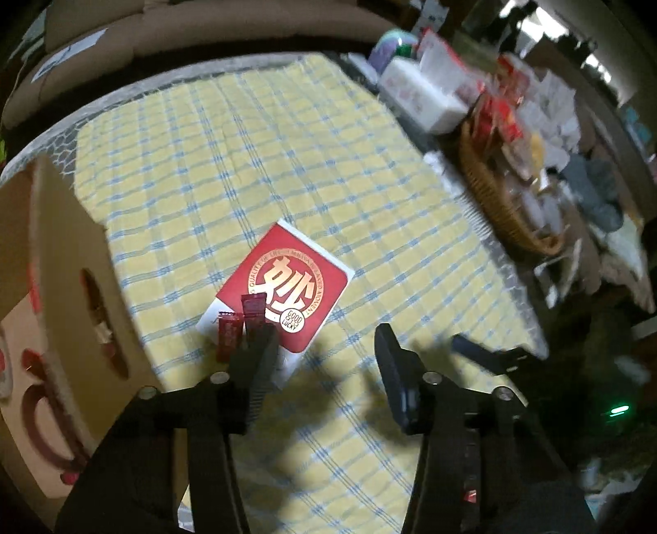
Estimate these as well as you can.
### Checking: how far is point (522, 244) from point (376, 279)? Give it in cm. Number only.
31

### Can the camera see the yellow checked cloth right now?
Yes.

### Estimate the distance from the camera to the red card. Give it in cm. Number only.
25

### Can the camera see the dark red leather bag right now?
No.

